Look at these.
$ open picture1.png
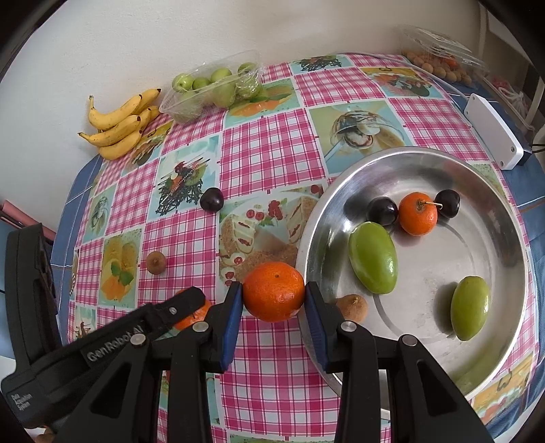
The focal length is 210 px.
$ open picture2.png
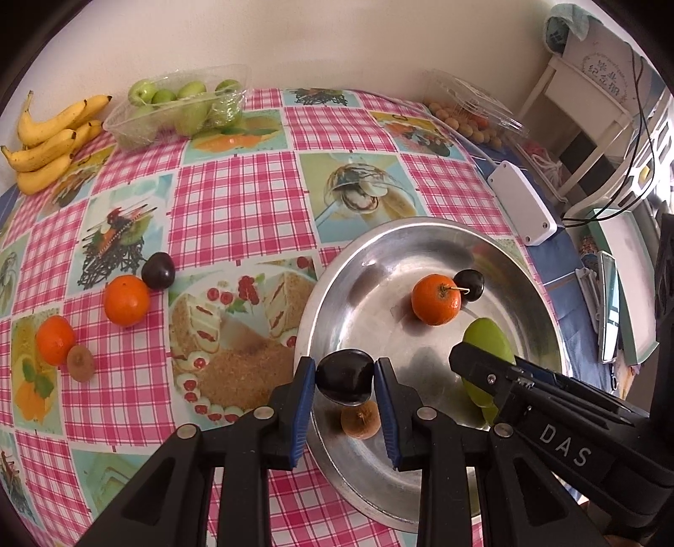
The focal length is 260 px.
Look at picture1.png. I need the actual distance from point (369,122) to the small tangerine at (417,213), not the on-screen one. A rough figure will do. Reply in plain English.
The distance is about 14 centimetres.
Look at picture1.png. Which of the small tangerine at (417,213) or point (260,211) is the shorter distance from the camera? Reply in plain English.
It looks like the small tangerine at (417,213) is nearer.
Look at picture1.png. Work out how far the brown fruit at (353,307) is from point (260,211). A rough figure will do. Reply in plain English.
roughly 12 centimetres
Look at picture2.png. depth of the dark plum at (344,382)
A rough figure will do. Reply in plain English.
It's 11 centimetres away.
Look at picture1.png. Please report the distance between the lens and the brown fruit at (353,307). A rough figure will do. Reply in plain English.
14 centimetres, roughly.
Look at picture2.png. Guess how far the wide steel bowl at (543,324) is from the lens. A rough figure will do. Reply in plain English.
18 centimetres or so.
